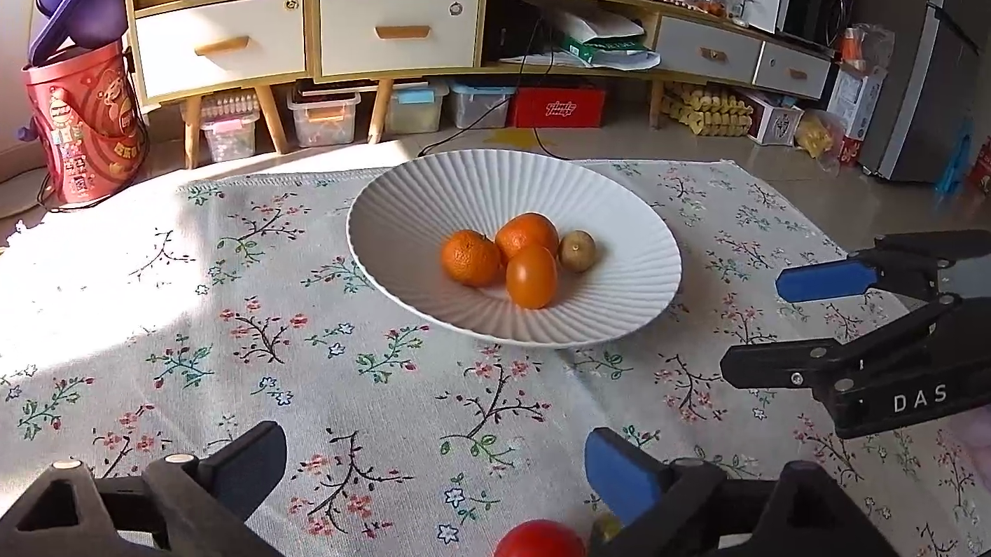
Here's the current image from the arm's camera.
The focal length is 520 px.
the tomato at (531, 272)_width (cm)	3.0
the white ribbed plate distance from viewpoint (cm)	33.6
the tomato at (531, 272) camera range (cm)	29.1
the small tan fruit at (578, 247) depth (from camera) (cm)	31.8
